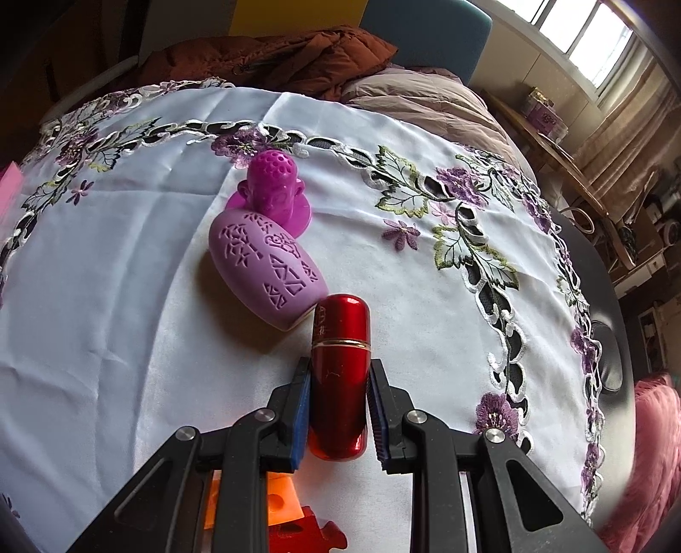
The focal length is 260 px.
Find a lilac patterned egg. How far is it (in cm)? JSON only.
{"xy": [266, 267], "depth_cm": 11.4}
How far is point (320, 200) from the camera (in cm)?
17.4
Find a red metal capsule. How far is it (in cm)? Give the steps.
Position in the image: (341, 340)
Opposite edges: (312, 376), (366, 378)
Span in pixels = √((366 - 312)² + (378 - 376)²) = 54 px
Physical span ≈ 2.3 cm
Distance = focal length × physical span / span in pixels = 260 × 2.3 / 54 = 11.1 cm
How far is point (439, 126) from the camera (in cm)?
33.5
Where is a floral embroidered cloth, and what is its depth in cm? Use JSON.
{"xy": [126, 340], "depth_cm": 10.1}
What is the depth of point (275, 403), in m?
0.086
